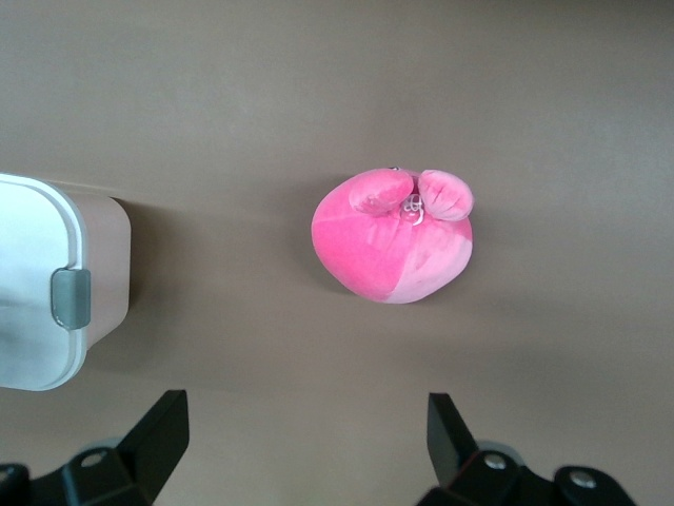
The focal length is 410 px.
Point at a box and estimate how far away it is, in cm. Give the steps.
Pixel: (64, 241)
Edges: (65, 193), (65, 382)
Apparent span = 382 - 193 = 189 px
True span ≈ 21.1 cm
Distance from the camera = focal length × true span / apparent span = 410 × 21.1 / 189 = 45.8 cm
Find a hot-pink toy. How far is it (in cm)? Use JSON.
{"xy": [392, 232], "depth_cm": 39.9}
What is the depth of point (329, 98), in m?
0.522
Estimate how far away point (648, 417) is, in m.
0.567
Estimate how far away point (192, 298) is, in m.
0.582
